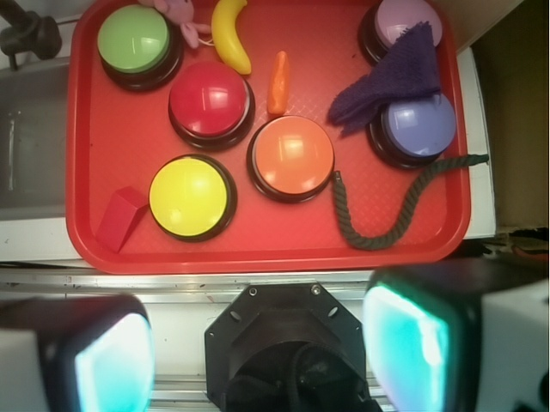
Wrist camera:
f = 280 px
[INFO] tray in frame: Y
